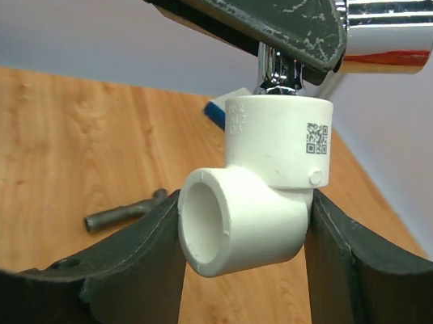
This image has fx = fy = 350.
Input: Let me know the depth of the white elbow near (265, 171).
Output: ~113 millimetres
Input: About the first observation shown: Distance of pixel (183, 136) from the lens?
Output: ~569 millimetres
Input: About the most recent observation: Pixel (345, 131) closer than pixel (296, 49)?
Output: no
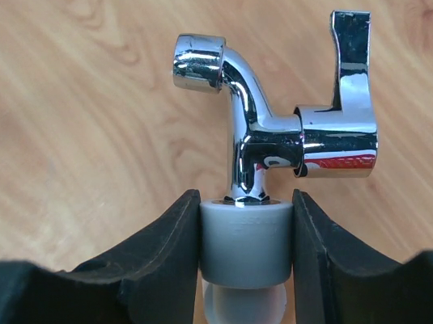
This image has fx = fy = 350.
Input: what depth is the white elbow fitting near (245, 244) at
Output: ~118 millimetres
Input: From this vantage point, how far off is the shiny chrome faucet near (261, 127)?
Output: ~126 millimetres
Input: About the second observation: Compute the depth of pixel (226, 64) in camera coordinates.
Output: ~127 millimetres
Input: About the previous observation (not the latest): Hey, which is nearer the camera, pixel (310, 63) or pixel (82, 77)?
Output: pixel (310, 63)
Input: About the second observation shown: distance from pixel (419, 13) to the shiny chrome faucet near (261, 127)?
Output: ~161 millimetres
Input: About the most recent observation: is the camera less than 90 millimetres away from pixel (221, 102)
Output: no
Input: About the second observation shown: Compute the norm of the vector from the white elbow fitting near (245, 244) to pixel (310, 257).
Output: ~35 millimetres
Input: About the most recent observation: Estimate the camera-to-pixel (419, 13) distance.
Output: ~207 millimetres
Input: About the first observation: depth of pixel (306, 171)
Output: ~111 millimetres
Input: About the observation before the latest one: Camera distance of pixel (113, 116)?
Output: ~537 millimetres
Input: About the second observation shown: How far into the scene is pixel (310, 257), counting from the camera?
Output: ~86 millimetres
